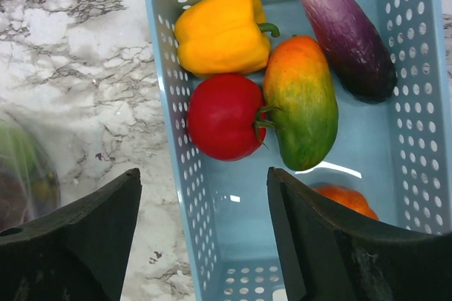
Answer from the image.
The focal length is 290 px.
State the lateral offset of the basket at pixel column 390, row 153 with respect to the gripper tips. Probably 18.0 cm right.
Is the bag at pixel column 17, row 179 leftward or rightward of the gripper? My answer: left.
How far laterally do the gripper fingers have to travel to be aligned with the yellow pepper? That's 0.9 cm right.
Quick one: depth of the yellow pepper? Approximately 23.9 cm.
